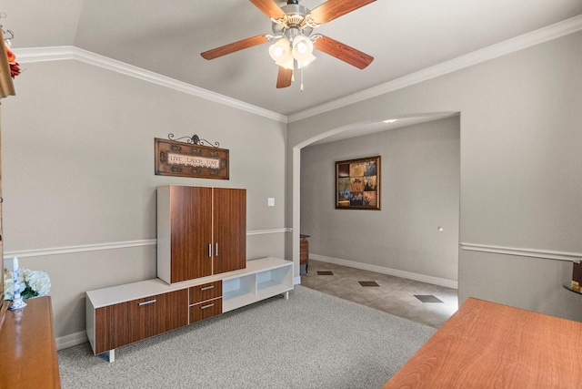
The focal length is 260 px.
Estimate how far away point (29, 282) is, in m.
1.513
